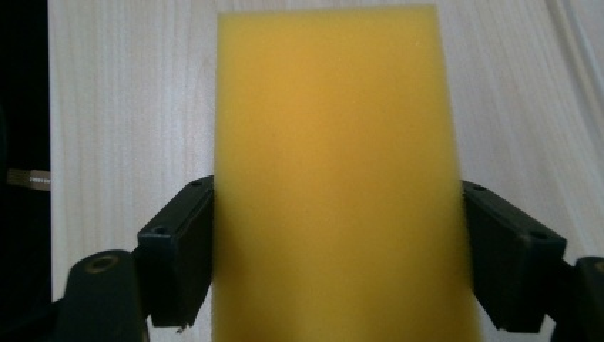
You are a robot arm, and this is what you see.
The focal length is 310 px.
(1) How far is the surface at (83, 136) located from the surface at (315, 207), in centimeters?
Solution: roughly 11.4 cm
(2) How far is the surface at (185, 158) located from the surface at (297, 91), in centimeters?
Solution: roughly 6.9 cm
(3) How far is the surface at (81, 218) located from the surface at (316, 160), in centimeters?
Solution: roughly 10.6 cm
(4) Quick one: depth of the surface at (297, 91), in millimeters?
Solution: Its depth is about 77 mm.
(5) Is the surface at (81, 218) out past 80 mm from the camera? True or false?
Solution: True.
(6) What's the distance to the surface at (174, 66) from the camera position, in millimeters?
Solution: About 134 mm.
